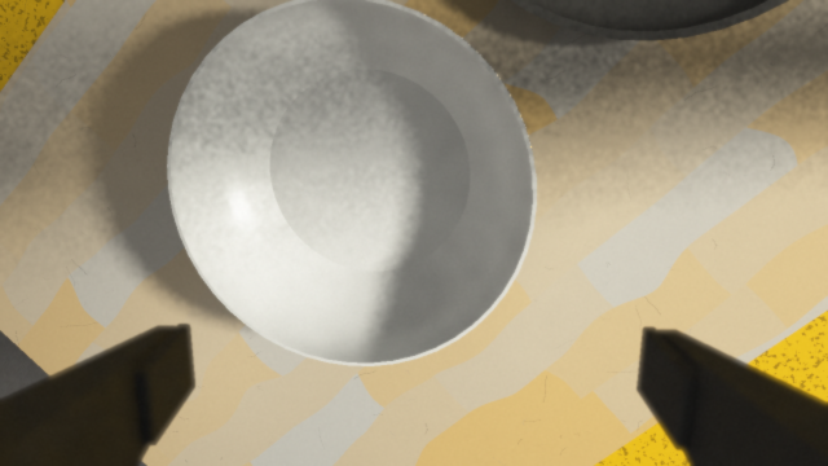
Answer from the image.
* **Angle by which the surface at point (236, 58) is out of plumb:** 21 deg
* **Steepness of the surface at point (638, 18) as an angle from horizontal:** 39 deg
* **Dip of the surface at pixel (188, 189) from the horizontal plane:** 79 deg
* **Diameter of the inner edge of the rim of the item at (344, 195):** 15.5 centimeters
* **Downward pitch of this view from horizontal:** 71 deg
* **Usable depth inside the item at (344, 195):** 4.3 centimeters
